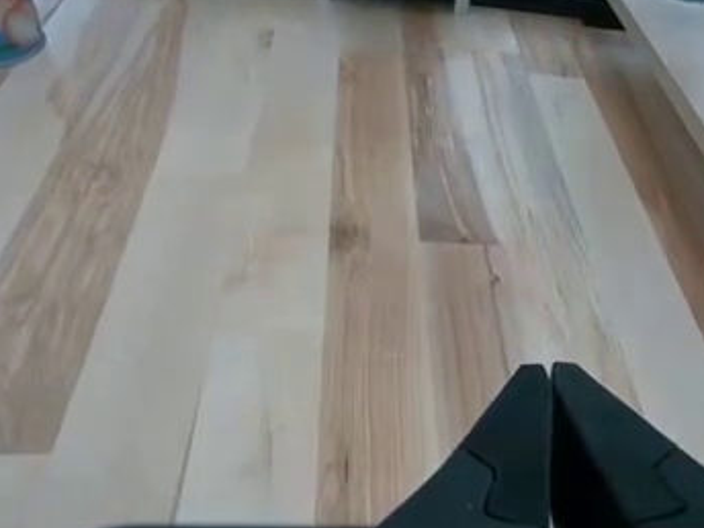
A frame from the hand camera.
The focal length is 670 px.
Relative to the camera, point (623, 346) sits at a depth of 28.3 cm.
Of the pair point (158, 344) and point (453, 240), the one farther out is point (453, 240).
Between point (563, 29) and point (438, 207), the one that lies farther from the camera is point (563, 29).
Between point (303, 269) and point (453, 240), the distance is 7.5 cm.
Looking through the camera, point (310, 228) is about 33.0 cm away.
